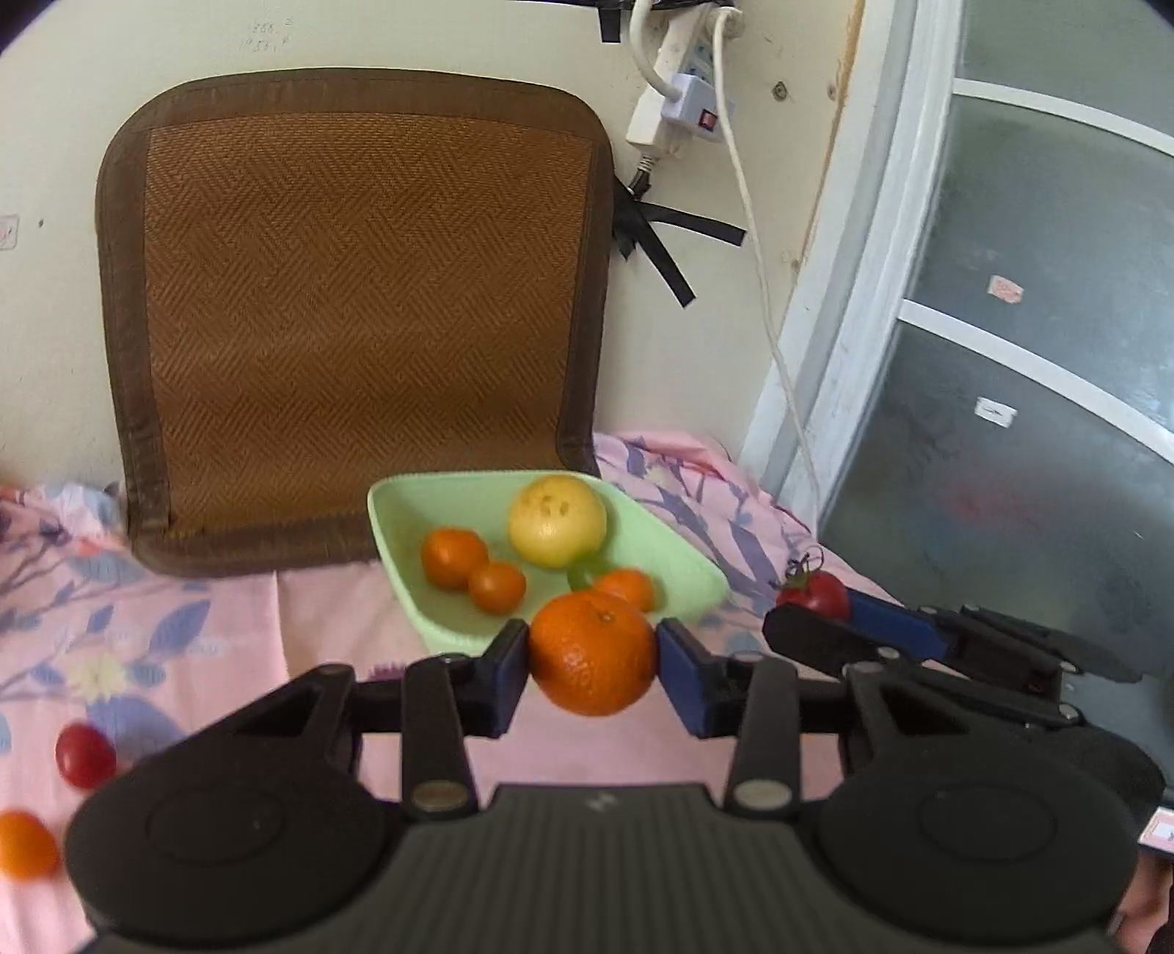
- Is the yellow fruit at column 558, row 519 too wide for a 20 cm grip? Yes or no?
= no
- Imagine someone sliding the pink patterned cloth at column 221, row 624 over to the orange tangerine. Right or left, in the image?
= right
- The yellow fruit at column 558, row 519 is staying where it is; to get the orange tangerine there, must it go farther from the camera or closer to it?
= farther
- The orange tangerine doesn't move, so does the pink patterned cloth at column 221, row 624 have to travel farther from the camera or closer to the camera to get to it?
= closer
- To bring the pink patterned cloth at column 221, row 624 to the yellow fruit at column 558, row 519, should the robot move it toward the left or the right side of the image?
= right
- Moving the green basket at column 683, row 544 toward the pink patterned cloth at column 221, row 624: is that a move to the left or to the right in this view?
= left
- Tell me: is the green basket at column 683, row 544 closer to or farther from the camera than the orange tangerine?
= farther
